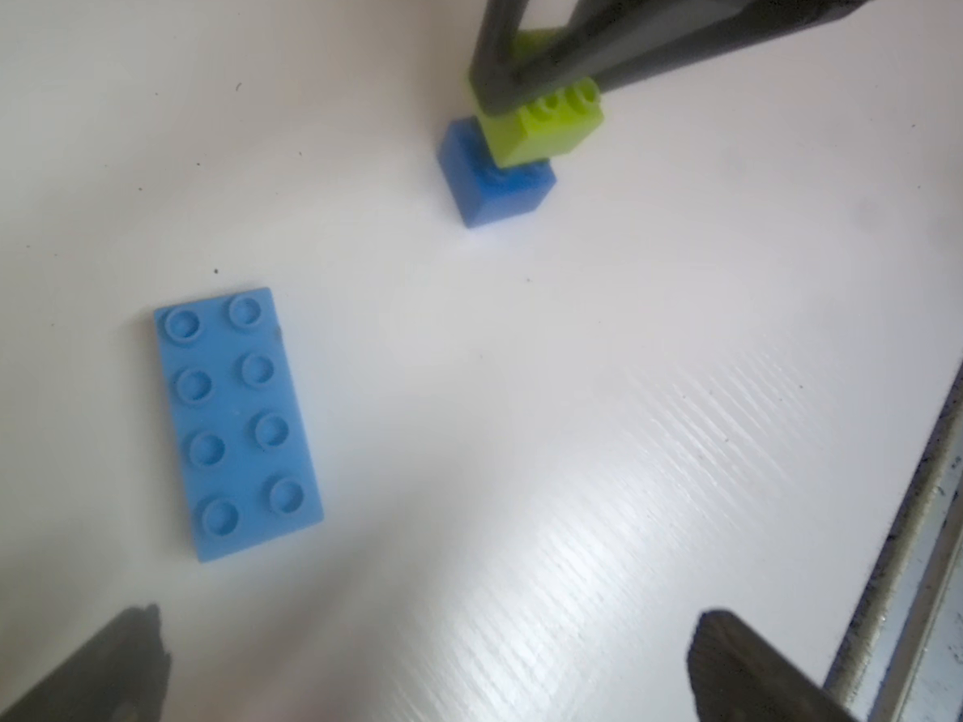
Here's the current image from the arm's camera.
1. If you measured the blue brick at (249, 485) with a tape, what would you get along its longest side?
6.2 centimeters.
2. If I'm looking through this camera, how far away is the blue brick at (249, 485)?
13.9 centimeters.
